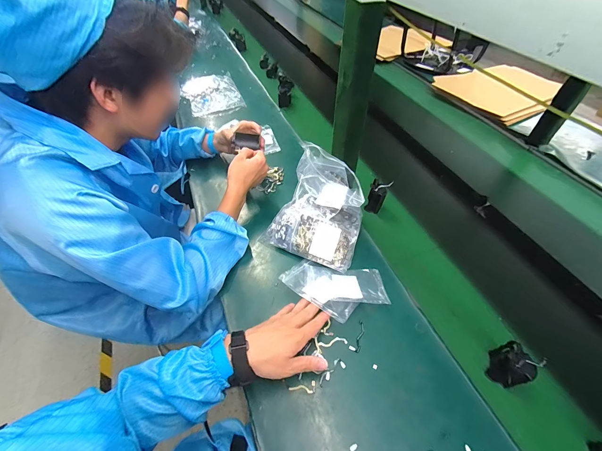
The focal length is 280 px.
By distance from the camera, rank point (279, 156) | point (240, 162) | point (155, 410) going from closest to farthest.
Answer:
point (155, 410), point (240, 162), point (279, 156)

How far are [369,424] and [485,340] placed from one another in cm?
25.3

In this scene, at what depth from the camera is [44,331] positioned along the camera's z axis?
1.24 m

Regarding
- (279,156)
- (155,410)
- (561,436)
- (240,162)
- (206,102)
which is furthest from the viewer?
(206,102)

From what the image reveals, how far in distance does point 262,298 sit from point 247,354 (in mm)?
162

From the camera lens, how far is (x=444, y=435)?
1.354 feet

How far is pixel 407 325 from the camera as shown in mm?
513

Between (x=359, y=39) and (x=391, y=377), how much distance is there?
52.2 centimetres

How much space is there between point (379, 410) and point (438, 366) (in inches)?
4.95

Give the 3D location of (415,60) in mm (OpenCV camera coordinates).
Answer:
(522, -752, 1287)

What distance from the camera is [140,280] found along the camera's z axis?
46.7 centimetres

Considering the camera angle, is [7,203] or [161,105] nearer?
[7,203]

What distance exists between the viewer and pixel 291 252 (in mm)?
607

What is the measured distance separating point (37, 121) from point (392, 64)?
1274 millimetres

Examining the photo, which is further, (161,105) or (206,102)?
(206,102)

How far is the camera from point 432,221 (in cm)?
79.2

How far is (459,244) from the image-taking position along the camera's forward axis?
723mm

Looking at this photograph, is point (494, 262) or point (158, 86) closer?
point (158, 86)

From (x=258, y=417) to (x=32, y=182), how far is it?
1.523ft

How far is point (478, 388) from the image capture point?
0.45 m

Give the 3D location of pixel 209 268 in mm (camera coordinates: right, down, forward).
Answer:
(-174, 81, 537)

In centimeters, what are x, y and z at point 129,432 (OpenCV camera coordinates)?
(-21.5, 26.0, 35.4)

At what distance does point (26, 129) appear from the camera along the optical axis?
0.43 m
